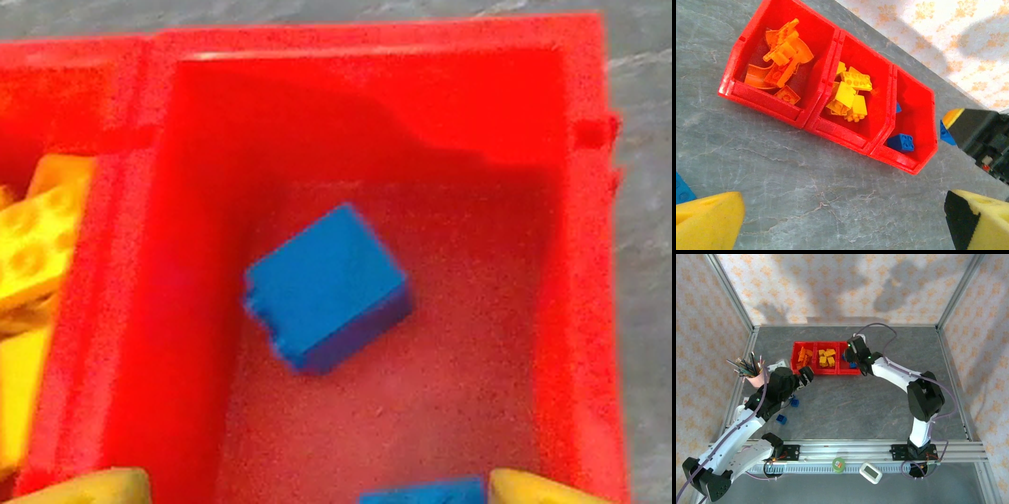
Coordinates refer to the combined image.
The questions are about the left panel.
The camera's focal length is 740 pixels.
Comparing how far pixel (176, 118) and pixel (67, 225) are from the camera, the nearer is pixel (176, 118).
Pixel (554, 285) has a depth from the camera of 19.1 cm.
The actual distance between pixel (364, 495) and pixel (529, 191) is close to 11.0 cm.
